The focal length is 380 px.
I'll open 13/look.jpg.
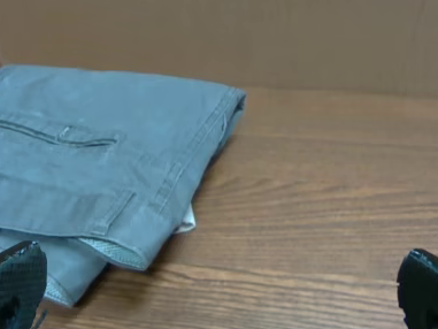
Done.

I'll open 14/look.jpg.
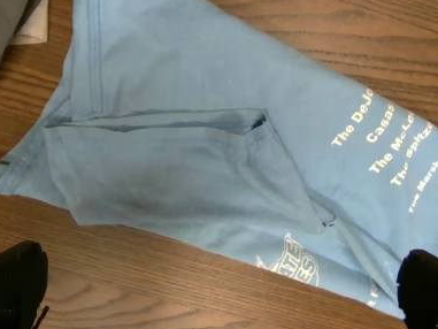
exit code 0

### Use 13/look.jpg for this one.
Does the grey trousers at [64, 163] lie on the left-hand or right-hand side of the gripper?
left

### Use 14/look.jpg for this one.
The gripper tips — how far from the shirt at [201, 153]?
20.7 centimetres

